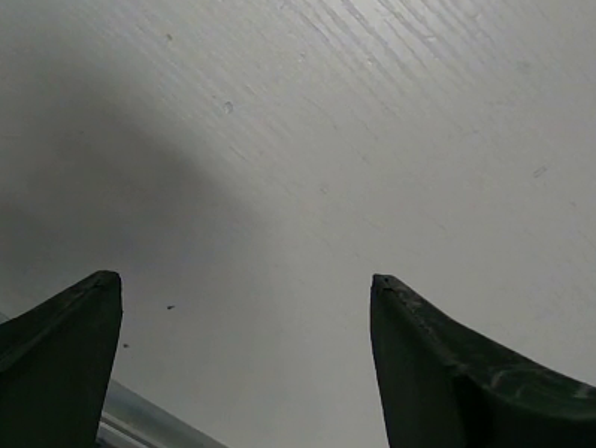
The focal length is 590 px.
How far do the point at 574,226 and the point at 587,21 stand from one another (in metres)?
0.09

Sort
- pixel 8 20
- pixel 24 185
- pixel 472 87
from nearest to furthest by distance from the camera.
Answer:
pixel 8 20
pixel 24 185
pixel 472 87

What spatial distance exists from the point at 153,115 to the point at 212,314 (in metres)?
0.09

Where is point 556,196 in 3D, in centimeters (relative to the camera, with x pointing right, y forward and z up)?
(11.9, 27.7, 1.3)

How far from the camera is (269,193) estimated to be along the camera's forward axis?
0.25 m

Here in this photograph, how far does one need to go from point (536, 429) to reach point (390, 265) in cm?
21.6

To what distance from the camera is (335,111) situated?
240 mm

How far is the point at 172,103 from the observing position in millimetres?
226

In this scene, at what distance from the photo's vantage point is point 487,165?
0.26 m

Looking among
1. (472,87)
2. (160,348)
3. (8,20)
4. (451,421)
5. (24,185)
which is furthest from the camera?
(160,348)

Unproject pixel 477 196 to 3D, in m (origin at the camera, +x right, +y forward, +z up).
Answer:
(0.080, 0.269, 0.013)

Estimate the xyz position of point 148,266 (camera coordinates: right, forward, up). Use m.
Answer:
(-0.065, 0.251, -0.018)

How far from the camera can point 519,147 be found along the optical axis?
26.3 cm

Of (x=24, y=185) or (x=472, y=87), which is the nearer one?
(x=24, y=185)

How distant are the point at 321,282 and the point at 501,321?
0.10 meters

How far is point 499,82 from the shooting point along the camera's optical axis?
0.25 meters

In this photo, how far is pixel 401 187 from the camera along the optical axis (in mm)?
260

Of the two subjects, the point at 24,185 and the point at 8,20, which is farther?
the point at 24,185

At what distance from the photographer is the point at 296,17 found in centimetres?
22.3

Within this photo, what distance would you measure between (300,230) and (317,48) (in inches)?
3.05

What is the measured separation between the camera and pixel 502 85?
250 mm

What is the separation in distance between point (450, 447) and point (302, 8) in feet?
0.59

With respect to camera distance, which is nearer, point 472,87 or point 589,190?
point 472,87
